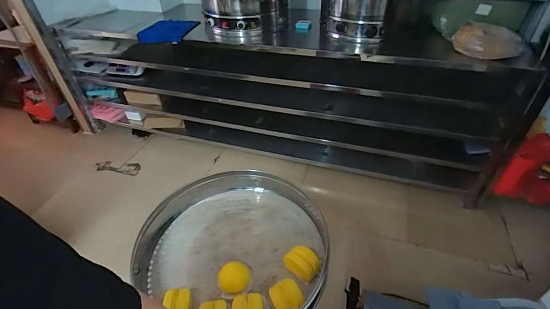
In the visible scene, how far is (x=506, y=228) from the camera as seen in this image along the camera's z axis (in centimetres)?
142.2

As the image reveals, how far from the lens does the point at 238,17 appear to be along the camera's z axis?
1.532 m

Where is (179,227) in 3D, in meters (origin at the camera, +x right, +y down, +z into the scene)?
(-0.304, 0.233, 0.957)

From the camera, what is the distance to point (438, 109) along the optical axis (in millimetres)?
1345

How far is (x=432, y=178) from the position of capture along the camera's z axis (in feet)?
5.303

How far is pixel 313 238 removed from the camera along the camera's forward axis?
89.7 cm

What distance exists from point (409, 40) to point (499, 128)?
0.530 metres

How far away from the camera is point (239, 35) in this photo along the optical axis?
158.0 cm

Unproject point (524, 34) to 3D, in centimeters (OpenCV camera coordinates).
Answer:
(101.8, -49.0, 121.3)

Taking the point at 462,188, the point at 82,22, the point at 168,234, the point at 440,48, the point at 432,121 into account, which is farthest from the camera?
the point at 82,22

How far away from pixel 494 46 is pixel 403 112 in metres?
0.443

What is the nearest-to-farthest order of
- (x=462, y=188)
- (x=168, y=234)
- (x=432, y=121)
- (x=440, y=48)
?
1. (x=168, y=234)
2. (x=440, y=48)
3. (x=432, y=121)
4. (x=462, y=188)

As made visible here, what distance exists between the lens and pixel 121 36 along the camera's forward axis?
189.1cm

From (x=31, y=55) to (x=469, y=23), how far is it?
2662 millimetres

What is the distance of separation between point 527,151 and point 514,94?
1.100 feet

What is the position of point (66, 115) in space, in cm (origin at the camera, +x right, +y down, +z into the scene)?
(-166.4, -31.5, 239.1)

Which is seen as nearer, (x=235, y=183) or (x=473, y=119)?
(x=235, y=183)

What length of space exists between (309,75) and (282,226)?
0.855 m

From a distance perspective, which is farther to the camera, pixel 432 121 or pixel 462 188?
pixel 462 188

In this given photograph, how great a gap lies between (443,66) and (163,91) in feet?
5.352

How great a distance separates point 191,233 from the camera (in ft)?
3.063

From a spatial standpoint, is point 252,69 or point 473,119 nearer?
point 473,119

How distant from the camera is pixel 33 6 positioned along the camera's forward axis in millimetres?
1876
